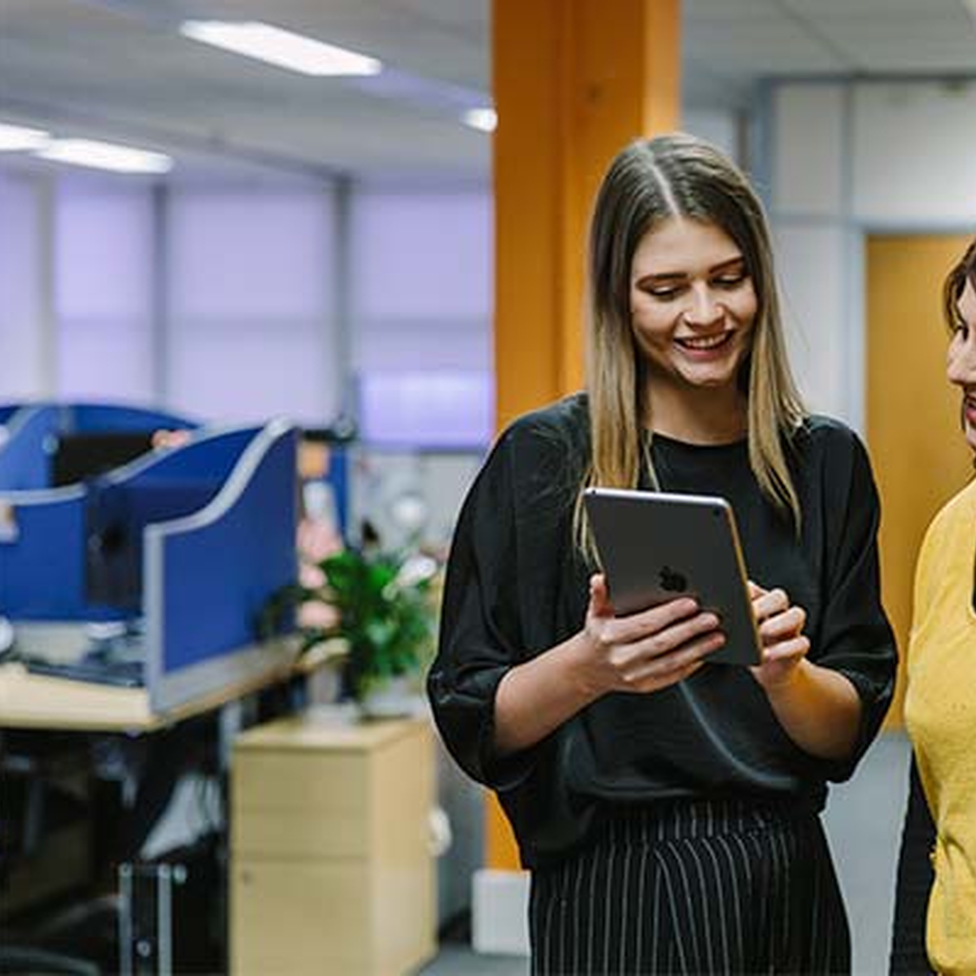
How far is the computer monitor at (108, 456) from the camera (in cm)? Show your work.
Edge pixels: (50, 462), (152, 446)
True size ~ 26.7 cm
Size in pixels = sqrt((152 - 50)**2 + (462 - 446)**2) = 103 px
Focal length ~ 2000 px
Distance = focal length * true size / size in pixels = 2000 * 26.7 / 103 = 518.4 cm
